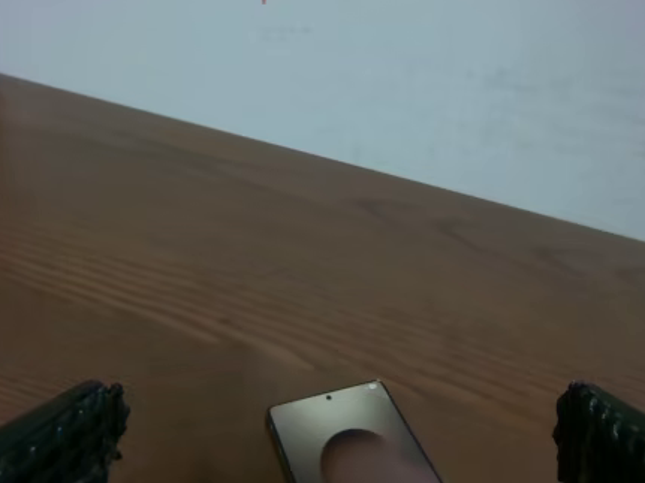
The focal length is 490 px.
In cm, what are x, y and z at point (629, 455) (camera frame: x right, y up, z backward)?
(5.0, -3.5, -7.7)

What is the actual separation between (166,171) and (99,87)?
21.5cm

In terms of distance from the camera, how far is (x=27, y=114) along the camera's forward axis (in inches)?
21.94

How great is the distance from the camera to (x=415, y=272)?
437 millimetres

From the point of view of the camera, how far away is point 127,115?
1.984 ft

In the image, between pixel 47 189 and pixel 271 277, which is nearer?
pixel 271 277

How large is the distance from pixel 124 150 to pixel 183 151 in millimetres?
60

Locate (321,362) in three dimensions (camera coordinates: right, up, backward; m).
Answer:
(-0.001, -0.081, -0.326)

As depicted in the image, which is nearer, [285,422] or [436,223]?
[285,422]

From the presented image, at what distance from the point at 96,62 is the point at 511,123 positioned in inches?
20.13

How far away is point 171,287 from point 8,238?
0.130 meters

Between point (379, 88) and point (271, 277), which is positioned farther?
point (379, 88)

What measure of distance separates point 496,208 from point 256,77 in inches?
13.06

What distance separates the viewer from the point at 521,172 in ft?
1.910

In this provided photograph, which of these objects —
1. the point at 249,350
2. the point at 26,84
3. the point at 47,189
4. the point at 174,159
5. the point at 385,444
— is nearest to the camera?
the point at 385,444

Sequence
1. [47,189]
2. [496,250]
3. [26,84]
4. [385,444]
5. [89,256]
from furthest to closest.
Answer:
[26,84] → [496,250] → [47,189] → [89,256] → [385,444]

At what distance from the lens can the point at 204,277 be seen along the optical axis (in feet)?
1.236

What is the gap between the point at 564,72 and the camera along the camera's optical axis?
518mm

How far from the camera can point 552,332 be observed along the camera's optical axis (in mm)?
401

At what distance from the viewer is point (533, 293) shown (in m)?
0.444

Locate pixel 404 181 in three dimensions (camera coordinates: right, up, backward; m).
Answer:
(0.103, 0.074, -0.602)

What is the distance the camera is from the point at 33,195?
16.77 inches

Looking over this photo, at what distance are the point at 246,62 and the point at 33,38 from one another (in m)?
0.274
